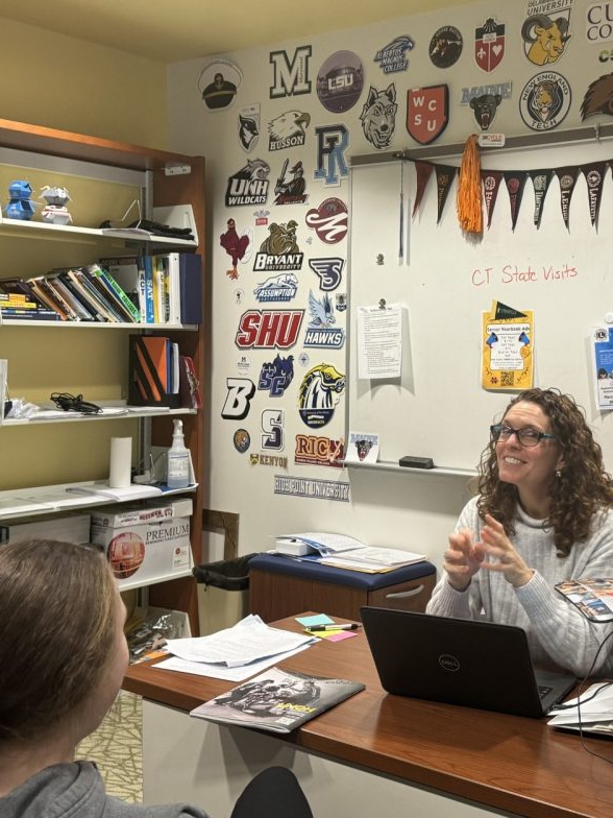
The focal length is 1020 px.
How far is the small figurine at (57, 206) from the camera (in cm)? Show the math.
Edge pixels: (56, 186), (56, 224)
Real size ≈ 15.0 cm
Size in the image = 224 − 186 = 38 px
Distance = focal length × real size ÷ size in the image = 1020 × 15.0 ÷ 38 = 402.6 cm
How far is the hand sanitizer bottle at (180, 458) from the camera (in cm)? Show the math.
Edge pixels: (180, 419), (180, 488)
Real size ≈ 29.9 cm
Size in the image = 488 − 419 = 69 px
Distance = focal length × real size ÷ size in the image = 1020 × 29.9 ÷ 69 = 442.0 cm
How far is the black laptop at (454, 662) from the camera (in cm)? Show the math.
Edge pixels: (368, 648), (576, 681)
Real size ≈ 37.2 cm
Size in the image = √((576 − 368)² + (681 − 648)²) = 211 px
Distance = focal length × real size ÷ size in the image = 1020 × 37.2 ÷ 211 = 179.8 cm
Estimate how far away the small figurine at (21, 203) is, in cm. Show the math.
Edge pixels: (19, 180), (19, 220)
Real size ≈ 15.2 cm
Size in the image = 220 − 180 = 40 px
Distance = focal length × real size ÷ size in the image = 1020 × 15.2 ÷ 40 = 387.6 cm
